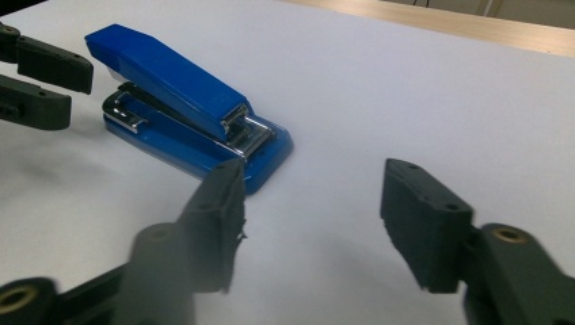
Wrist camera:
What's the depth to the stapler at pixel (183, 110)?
Approx. 15.6 cm.
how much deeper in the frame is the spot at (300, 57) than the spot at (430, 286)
Approx. 17.3 cm.
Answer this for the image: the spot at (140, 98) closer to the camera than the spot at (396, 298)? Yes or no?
No.
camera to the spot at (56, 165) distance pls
Approx. 18.5 cm.
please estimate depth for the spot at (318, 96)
Approx. 20.8 cm.
